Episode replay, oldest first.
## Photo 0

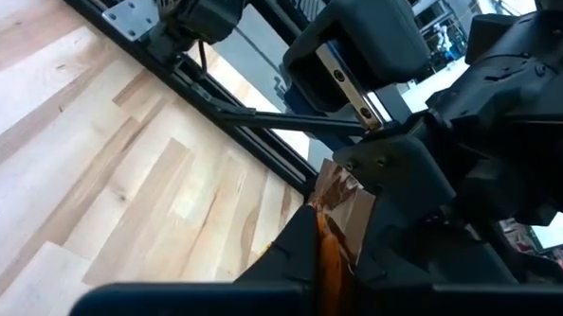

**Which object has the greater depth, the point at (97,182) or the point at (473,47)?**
Farther: the point at (97,182)

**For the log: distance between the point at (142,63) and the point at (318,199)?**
The distance is about 44.7 centimetres.

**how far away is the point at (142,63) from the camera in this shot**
Looks like 46.2 centimetres.

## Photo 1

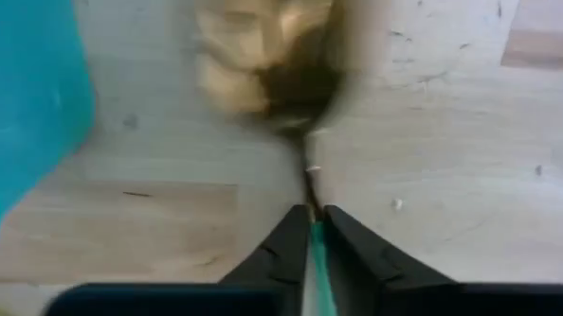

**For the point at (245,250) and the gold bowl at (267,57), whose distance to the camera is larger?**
My answer is the point at (245,250).

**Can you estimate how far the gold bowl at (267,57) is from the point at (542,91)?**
Approximately 8.5 centimetres.

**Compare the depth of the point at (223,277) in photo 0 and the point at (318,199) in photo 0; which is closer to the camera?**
It looks like the point at (318,199) in photo 0 is nearer.

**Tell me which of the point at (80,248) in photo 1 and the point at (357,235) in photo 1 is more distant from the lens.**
Farther: the point at (80,248) in photo 1

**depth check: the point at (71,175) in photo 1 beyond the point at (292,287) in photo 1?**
Yep

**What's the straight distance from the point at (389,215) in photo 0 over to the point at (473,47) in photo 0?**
I'd say 15.8 centimetres.

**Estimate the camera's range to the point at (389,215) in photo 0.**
That's 11.9 centimetres.

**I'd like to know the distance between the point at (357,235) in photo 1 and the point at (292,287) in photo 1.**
~3.1 centimetres

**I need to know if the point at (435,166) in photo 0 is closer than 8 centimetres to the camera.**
Nope

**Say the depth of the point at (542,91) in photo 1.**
The camera is 9.2 centimetres from the point at (542,91) in photo 1.

